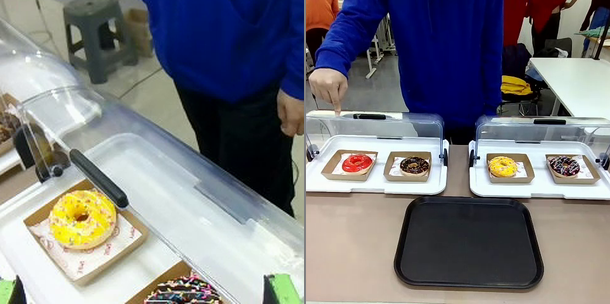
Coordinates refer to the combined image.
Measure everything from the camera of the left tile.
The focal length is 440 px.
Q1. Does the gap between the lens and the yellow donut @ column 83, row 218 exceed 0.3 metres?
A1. yes

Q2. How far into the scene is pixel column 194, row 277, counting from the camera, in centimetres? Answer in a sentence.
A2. Measured from the camera, pixel column 194, row 277 is 51.0 centimetres away.

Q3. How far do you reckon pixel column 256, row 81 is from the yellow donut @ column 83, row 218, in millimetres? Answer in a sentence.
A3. A string stretched from pixel column 256, row 81 to the yellow donut @ column 83, row 218 would measure 363 millimetres.

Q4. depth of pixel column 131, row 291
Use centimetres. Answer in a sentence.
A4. From where the picture was taken, pixel column 131, row 291 is about 54.0 centimetres away.

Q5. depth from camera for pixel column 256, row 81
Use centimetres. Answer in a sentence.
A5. The distance between the lens and pixel column 256, row 81 is 72.5 centimetres.

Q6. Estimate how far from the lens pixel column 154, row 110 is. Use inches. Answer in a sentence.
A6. Measured from the camera, pixel column 154, row 110 is 90.5 inches away.

